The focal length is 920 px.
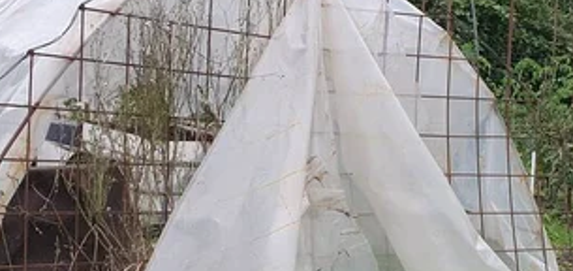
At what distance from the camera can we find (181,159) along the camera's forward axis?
12.0 ft

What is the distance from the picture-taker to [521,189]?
15.9 feet

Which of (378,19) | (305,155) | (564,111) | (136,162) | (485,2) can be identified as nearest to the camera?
(305,155)

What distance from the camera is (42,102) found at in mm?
3514

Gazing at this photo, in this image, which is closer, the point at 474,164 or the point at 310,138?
the point at 310,138

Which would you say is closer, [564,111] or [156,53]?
[156,53]

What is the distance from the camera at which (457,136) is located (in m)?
4.58

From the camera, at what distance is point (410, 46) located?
4762 mm

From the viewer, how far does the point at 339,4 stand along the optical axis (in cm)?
333

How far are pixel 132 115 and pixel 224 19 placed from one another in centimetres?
102

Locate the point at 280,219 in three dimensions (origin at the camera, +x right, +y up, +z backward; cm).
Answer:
(-2, -27, -290)

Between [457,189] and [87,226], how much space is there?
1.99m

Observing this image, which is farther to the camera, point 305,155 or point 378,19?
point 378,19

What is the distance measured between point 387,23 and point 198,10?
0.98 meters

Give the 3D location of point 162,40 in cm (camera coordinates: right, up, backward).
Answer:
(-50, 38, -370)

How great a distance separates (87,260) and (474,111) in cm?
220

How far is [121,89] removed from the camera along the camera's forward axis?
12.0 feet

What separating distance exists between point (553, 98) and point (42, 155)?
17.0 ft

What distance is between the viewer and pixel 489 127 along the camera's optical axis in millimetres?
4863

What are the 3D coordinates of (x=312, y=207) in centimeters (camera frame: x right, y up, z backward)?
(9, -25, -313)

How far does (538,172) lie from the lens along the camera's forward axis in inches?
300

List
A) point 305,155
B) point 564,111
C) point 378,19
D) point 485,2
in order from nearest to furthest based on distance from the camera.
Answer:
point 305,155, point 378,19, point 564,111, point 485,2

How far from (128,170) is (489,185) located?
2121mm
